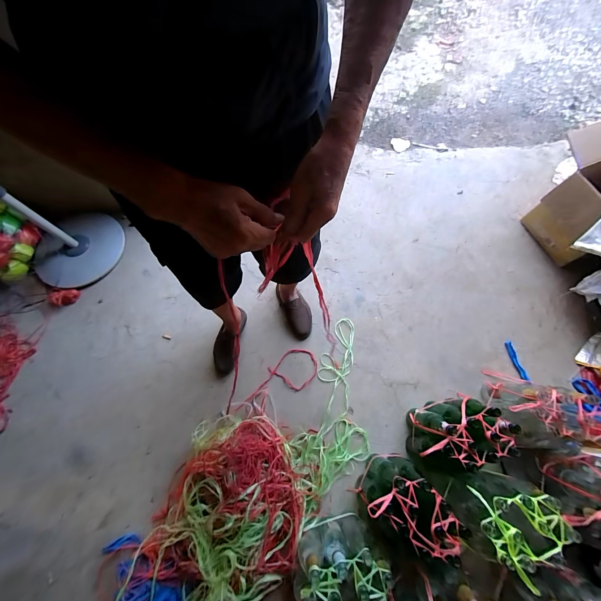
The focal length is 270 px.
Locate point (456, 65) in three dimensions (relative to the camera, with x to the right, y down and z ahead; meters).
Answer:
(1.190, -1.795, 2.071)

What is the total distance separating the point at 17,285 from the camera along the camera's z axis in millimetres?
1315

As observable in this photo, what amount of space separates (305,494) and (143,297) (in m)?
1.090

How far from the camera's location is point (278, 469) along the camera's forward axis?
93.5 centimetres

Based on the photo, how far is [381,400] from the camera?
110.0 centimetres

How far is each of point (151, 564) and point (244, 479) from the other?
47.4 cm

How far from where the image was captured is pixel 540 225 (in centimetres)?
133.9

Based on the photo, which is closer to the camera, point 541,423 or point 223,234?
point 223,234

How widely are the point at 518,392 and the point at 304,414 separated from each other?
76.3 centimetres

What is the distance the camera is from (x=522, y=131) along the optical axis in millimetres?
1760

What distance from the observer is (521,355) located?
1.178m

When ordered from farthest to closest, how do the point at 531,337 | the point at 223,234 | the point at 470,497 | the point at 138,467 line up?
the point at 531,337, the point at 138,467, the point at 470,497, the point at 223,234

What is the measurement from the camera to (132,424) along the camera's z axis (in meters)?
1.099

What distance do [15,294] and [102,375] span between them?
0.630m

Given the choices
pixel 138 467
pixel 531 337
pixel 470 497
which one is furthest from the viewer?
pixel 531 337

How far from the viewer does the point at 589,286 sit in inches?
43.49

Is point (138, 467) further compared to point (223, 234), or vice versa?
point (138, 467)

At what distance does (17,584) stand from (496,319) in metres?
2.215

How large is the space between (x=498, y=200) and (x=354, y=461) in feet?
5.033

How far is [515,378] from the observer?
1132 mm

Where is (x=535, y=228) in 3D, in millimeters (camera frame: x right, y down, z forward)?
(1179, -360, 1358)

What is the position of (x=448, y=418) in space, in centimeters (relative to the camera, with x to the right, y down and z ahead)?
(48.9, 39.3, 89.9)
